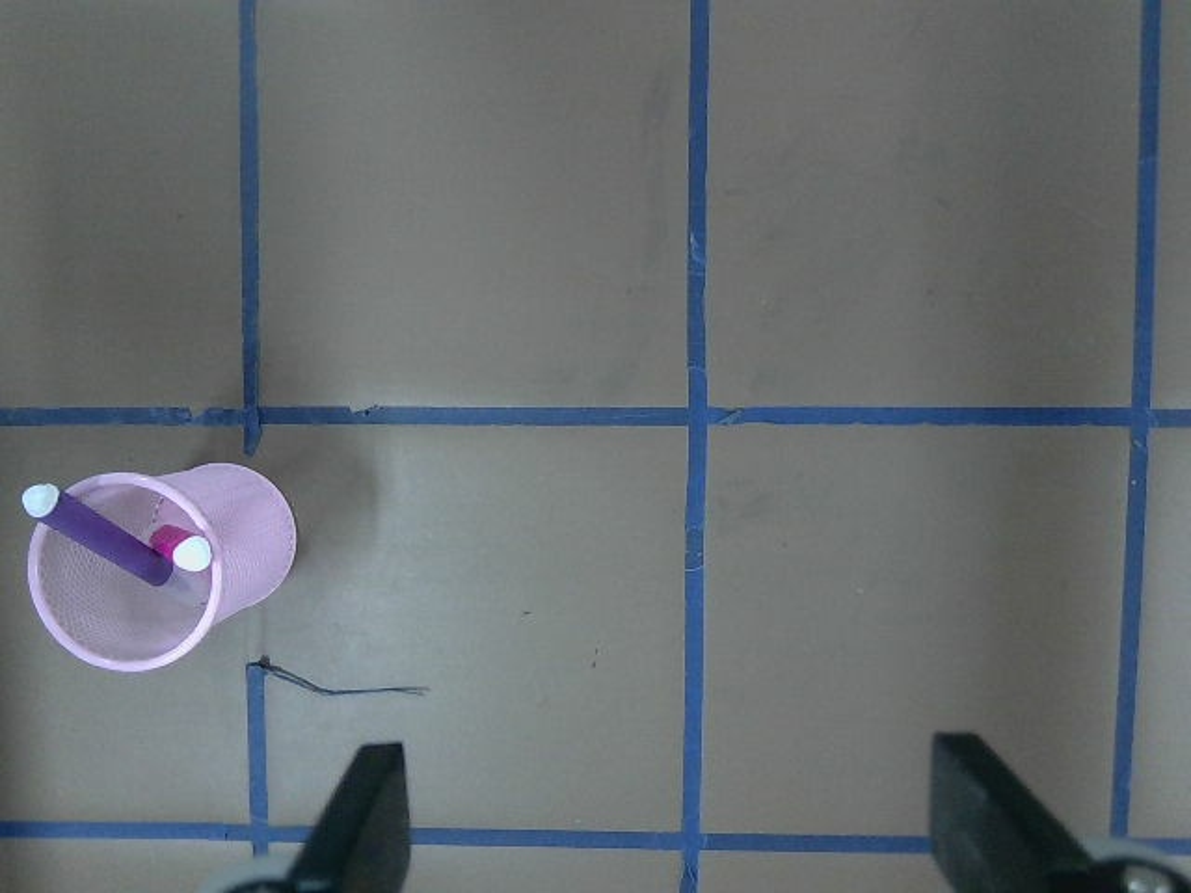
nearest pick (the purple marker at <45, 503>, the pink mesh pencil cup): The purple marker
